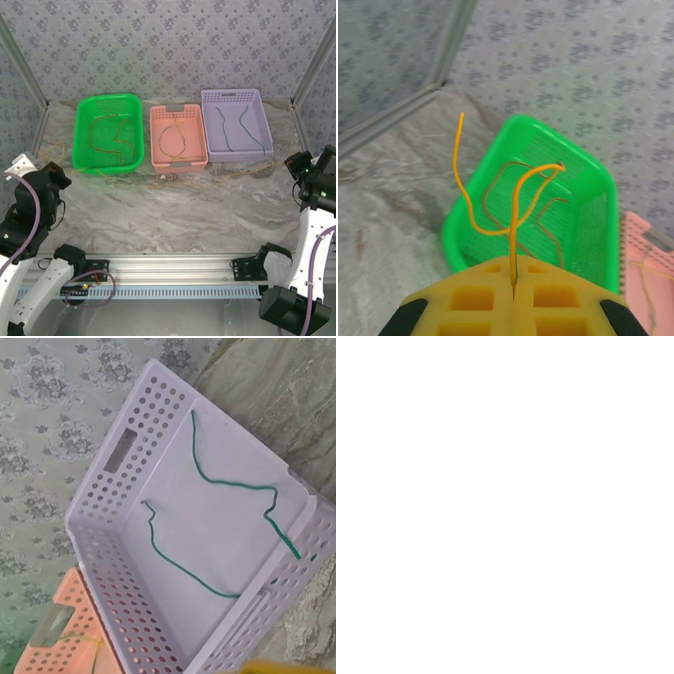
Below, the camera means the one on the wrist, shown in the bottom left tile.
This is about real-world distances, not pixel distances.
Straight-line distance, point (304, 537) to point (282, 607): 0.091 m.
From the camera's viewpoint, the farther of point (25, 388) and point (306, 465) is point (25, 388).
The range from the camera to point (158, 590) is 0.518 m.
